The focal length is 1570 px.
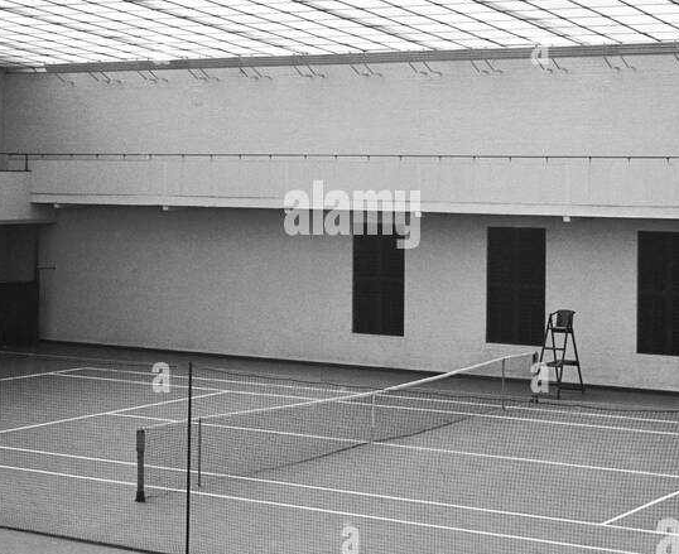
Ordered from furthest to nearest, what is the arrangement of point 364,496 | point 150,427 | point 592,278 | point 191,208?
point 191,208, point 592,278, point 150,427, point 364,496

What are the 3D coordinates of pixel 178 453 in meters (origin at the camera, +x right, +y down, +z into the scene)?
(-3.10, 3.40, 30.24)

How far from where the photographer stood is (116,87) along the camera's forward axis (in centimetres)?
4886

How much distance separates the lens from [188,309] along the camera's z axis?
157 ft

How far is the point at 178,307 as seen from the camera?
47919mm

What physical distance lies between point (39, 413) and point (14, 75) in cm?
1905

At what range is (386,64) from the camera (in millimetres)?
43414

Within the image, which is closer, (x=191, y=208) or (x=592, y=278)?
(x=592, y=278)

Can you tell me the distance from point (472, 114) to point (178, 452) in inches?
606

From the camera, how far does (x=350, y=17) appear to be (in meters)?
39.9

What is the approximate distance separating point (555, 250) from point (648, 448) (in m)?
10.4

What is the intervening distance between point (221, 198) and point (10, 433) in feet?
45.0

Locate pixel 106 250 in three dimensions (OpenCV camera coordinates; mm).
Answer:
(-7313, -834, 49340)

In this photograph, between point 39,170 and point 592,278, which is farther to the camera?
point 39,170

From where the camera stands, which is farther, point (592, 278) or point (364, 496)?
point (592, 278)

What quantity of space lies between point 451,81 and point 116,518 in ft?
70.1

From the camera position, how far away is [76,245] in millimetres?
49973

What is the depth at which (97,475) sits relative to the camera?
27794mm

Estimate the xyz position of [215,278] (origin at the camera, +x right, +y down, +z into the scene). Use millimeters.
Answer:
(-3725, 37, 47063)

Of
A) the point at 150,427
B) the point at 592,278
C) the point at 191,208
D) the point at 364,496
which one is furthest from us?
the point at 191,208

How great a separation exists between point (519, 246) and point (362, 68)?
6.97 metres

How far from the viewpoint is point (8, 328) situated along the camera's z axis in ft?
164

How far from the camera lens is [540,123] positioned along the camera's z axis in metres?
40.8
